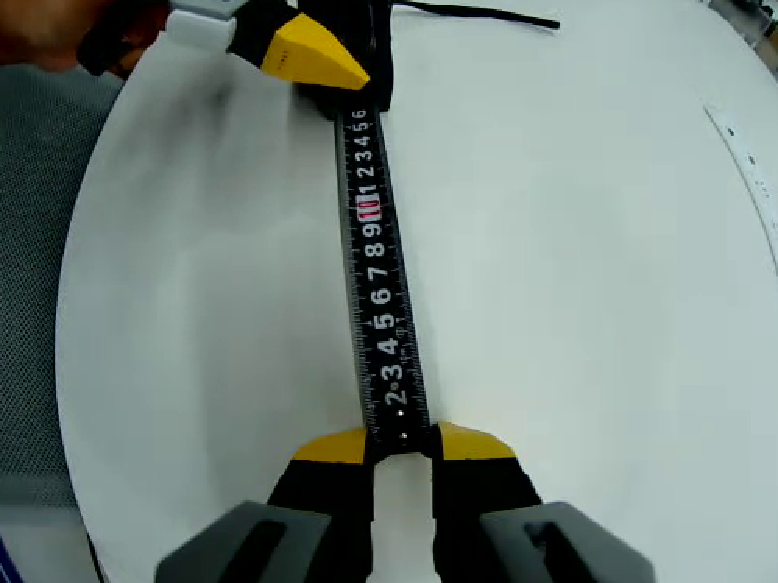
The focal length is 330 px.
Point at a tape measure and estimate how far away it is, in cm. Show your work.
Position in the image: (387, 353)
Endpoints: (346, 282), (403, 273)
Apparent span = sqrt((403 - 346)^2 + (282 - 273)^2) = 58 px
True span ≈ 2.3 cm
Distance = focal length * true span / apparent span = 330 * 2.3 / 58 = 13.1 cm
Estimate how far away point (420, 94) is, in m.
0.179
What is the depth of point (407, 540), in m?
0.111
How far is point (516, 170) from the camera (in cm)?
16.1
